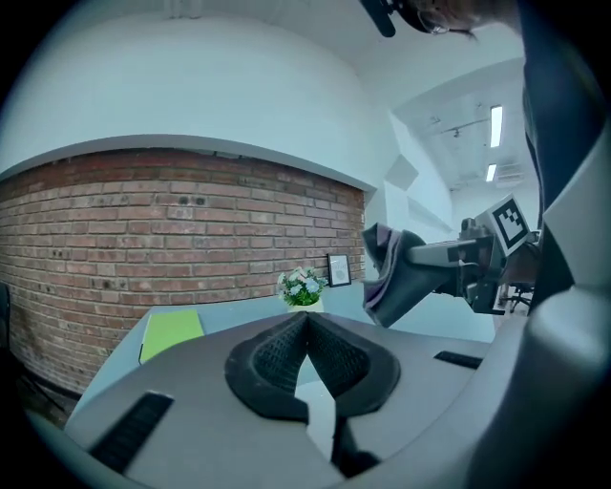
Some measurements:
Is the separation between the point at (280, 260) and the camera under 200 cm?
yes
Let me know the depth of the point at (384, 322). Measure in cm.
In this image, the depth of the point at (384, 322) is roughly 18.2 cm.
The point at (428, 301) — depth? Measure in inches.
The z-distance from the camera to the point at (428, 301) is 19.8 in.
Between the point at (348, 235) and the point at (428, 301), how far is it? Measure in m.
The direct distance between the point at (428, 301) and the point at (348, 235) works out to 0.621 m.
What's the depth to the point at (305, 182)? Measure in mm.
In this image, the depth of the point at (305, 182) is roughly 808 mm.
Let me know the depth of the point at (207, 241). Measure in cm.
From where the picture was taken, the point at (207, 241) is about 55.1 cm away.
